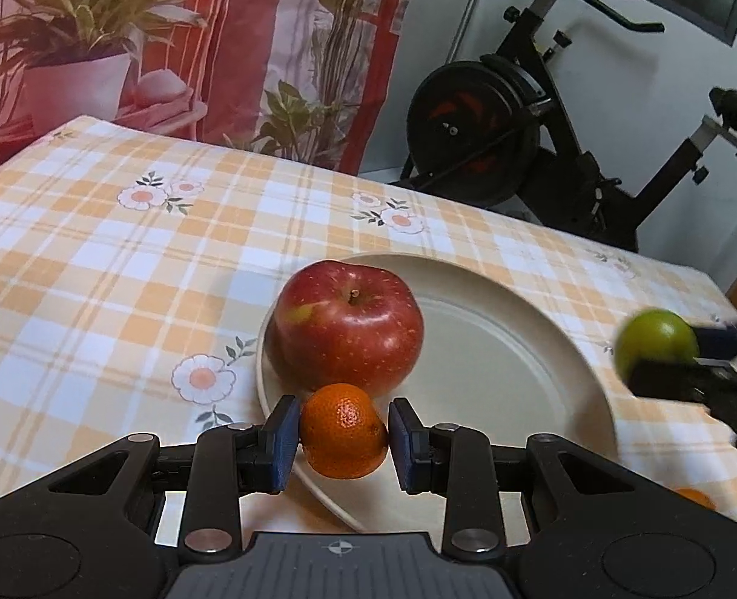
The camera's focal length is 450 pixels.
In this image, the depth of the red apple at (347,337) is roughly 0.179 m.
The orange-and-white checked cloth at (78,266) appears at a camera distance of 0.235 m.
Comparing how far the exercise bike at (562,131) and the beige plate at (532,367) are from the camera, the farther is the exercise bike.
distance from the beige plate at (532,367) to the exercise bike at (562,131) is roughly 1.093 m
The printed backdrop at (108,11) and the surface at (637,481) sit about 0.571 m from each other.
